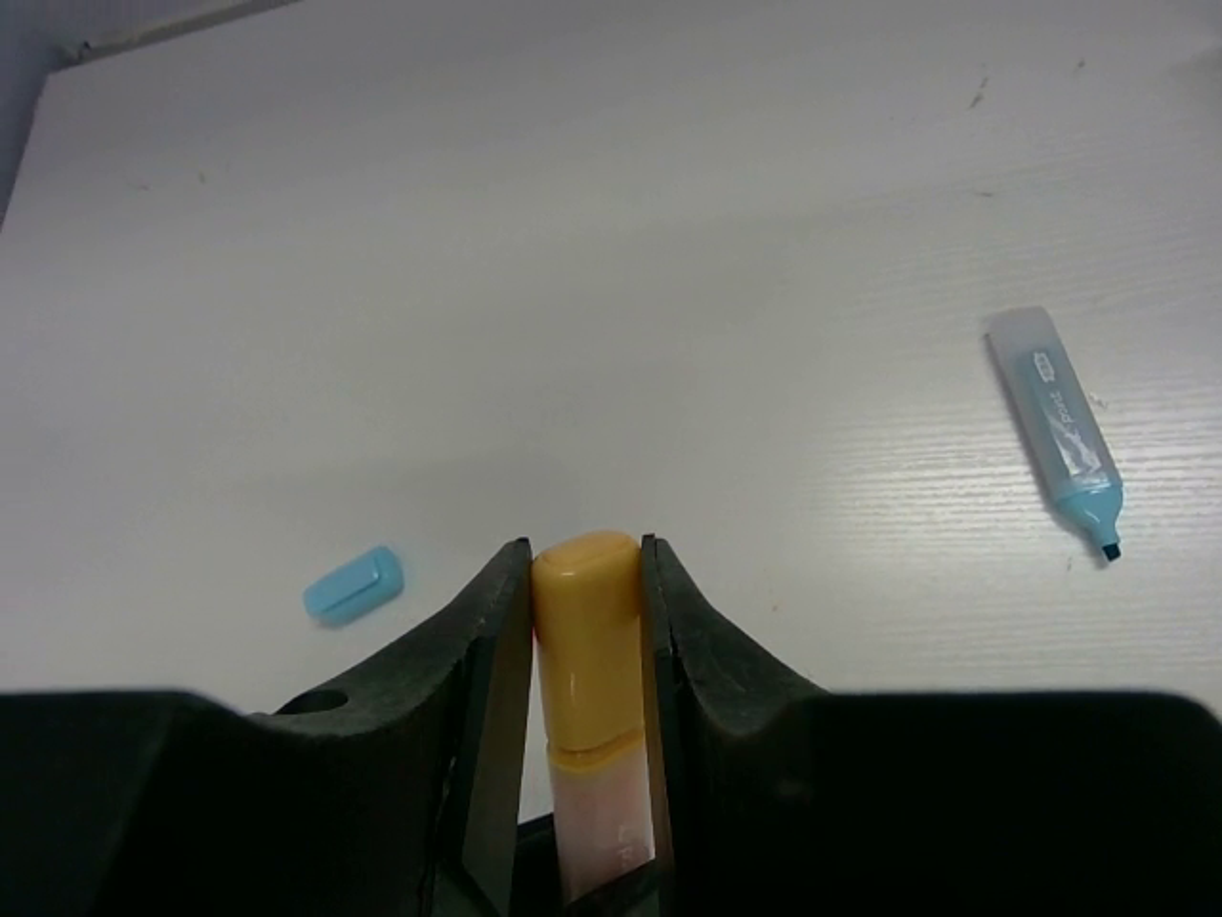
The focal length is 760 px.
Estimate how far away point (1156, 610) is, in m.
0.269
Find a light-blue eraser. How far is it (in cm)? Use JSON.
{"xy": [367, 581], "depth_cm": 35.1}
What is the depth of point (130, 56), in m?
0.557
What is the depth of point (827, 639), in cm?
29.9
